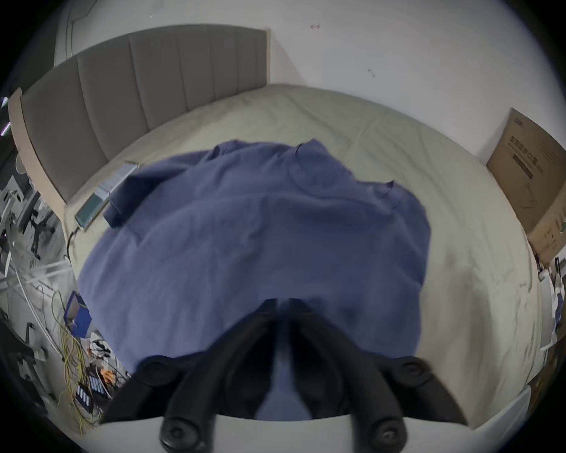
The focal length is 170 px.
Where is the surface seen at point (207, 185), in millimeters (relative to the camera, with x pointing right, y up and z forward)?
(-90, 49, 193)

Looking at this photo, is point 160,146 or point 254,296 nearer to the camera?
point 254,296

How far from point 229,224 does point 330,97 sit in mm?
753

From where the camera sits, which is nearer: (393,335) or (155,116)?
(393,335)

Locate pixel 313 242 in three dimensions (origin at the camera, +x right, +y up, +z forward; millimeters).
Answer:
(29, -15, 161)

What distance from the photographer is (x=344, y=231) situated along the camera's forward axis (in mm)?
169

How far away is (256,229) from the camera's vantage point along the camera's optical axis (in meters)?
0.164

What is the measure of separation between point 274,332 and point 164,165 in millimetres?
229

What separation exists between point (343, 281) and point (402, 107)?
42.06 inches

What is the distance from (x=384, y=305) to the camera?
0.417ft

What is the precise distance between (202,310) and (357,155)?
1.066ft

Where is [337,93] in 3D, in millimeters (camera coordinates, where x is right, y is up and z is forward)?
(277, 680, 697)

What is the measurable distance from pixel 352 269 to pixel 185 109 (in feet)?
2.227

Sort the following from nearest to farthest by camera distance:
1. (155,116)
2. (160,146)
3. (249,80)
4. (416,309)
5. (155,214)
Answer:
1. (416,309)
2. (155,214)
3. (160,146)
4. (155,116)
5. (249,80)

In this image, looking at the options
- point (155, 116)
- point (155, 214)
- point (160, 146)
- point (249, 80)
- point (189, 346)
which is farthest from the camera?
point (249, 80)

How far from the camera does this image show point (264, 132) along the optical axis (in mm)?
324

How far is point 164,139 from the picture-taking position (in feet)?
1.074

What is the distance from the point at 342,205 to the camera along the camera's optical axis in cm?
18.0

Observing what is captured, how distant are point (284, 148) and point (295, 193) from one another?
101 millimetres

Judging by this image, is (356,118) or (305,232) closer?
(305,232)

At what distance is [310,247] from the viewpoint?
0.519 ft

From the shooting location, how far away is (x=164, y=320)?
0.109 metres

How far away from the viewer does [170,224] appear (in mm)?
159
